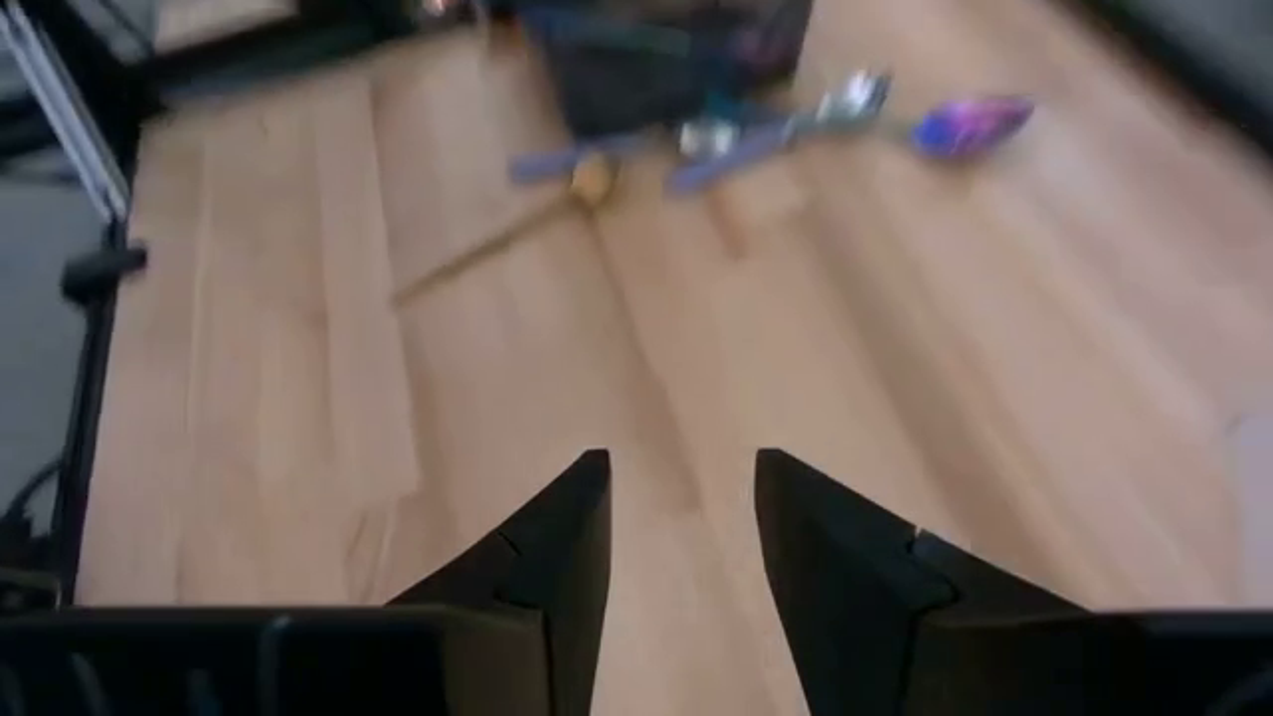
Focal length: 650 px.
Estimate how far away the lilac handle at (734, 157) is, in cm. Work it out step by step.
True size ≈ 9.4 cm
Opposite edges: (669, 190), (787, 131)
Size in pixels = √((787 - 669)² + (190 - 131)²) = 132 px
Distance = focal length · true size / size in pixels = 650 · 9.4 / 132 = 46.3 cm
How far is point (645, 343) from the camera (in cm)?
38.1
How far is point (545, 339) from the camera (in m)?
0.39
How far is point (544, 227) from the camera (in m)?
0.43
